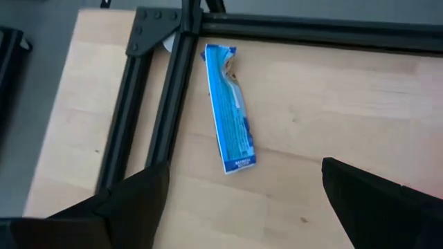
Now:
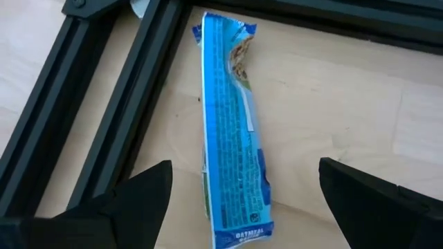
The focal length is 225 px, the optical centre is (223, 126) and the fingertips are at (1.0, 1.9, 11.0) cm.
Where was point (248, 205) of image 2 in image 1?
[241, 147]
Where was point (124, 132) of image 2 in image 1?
[170, 117]
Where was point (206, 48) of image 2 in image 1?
[208, 65]
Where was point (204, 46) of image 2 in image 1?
[207, 65]
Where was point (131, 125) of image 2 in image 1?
[173, 113]
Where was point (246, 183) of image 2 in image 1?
[238, 136]
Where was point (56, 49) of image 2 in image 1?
[125, 77]
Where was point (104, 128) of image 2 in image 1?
[159, 116]
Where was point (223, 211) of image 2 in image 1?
[228, 151]
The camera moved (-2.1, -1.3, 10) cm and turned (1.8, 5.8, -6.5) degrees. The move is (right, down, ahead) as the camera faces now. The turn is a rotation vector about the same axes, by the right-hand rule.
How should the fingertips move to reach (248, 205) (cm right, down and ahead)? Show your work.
Same point in image 1: (241, 147)
Lens distortion: small
Without the rotation = (241, 147) rotated by (-1.8, -5.8, 6.5) degrees = (215, 155)
Parallax in y = 155 - 205 = -50 px
Pixels from centre = 155 - 126 = 29 px
Depth = (focal length · move down - pixels from centre · move ahead) / parallax = (225 · (-1.3) - 29 · 10) / (-50) = (-292.5 - 290) / (-50) = -582.5 / (-50) = 11.7 cm
Right of the camera = (x - centre x) · depth / focal length = (248 - 223) · 11.7 / 225 = 1.3 cm
Down from the camera = (y - centre y) · depth / focal length = (205 - 126) · 11.7 / 225 = 4.1 cm
From the fingertips = (right, down, depth) - fingertips = (1.3, 4.1, 11.7) - (1.0, 1.9, 11.0) = (0.3, 2.2, 0.7) cm
Would closing now pinch that exact spot? no
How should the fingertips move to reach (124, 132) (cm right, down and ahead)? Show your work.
Same point in image 1: (170, 117)
Lens distortion: small
Without the rotation = (170, 117) rotated by (-1.8, -5.8, 6.5) degrees = (146, 116)
Parallax in x = 146 - 124 = 22 px
Pixels from centre = 146 - 223 = -77 px
Depth = (focal length · move right - pixels from centre · move ahead) / parallax = (225 · (-2.1) - (-77) · 10) / 22 = (-472.5 - (-770)) / 22 = 297.5 / 22 = 13.5 cm
Right of the camera = (x - centre x) · depth / focal length = (124 - 223) · 13.5 / 225 = -5.9 cm
Down from the camera = (y - centre y) · depth / focal length = (132 - 126) · 13.5 / 225 = 0.4 cm
From the fingertips = (right, down, depth) - fingertips = (-5.9, 0.4, 13.5) - (1.0, 1.9, 11.0) = (-6.9, -1.5, 2.5) cm
Would closing now pinch that exact spot? no
